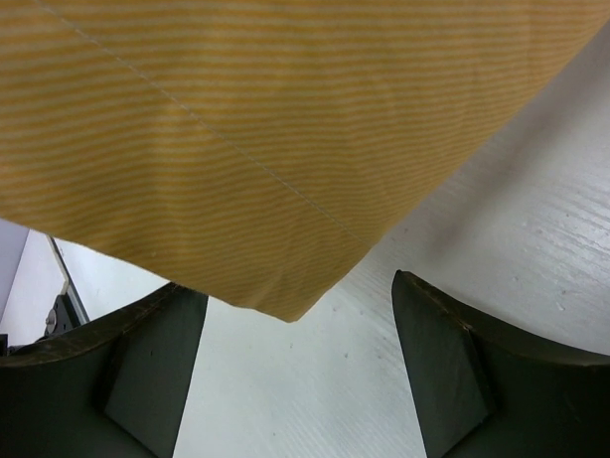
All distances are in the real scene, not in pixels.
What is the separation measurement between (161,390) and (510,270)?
0.451 ft

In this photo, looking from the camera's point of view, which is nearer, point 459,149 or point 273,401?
point 459,149

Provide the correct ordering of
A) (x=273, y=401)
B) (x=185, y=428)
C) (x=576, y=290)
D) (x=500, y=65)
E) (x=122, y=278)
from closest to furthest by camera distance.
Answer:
(x=500, y=65) < (x=576, y=290) < (x=273, y=401) < (x=185, y=428) < (x=122, y=278)

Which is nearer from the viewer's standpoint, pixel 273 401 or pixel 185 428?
pixel 273 401

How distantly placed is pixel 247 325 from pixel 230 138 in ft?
0.627

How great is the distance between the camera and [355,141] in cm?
9.8

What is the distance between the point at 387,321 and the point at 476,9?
14.0 centimetres

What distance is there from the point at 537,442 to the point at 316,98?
3.04 inches

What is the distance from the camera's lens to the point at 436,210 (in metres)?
0.183

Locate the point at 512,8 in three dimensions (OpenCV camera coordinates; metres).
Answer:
(0.051, -0.054, 0.096)

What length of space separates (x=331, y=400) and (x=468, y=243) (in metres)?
0.109

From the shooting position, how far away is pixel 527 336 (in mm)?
84

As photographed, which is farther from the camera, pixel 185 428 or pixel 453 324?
pixel 185 428

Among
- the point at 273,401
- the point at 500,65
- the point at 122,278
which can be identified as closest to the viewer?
the point at 500,65

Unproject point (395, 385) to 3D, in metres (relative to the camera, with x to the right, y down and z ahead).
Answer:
(0.043, 0.074, 0.186)

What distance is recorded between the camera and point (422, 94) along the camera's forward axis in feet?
0.324

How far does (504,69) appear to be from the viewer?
106 millimetres

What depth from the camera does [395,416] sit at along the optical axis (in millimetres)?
185

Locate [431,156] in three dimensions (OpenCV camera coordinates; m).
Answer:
(0.037, -0.021, 0.113)

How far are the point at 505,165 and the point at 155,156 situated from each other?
0.144m

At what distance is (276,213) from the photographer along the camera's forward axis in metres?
0.104

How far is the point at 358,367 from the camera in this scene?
0.201 m

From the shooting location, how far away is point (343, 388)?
0.205m
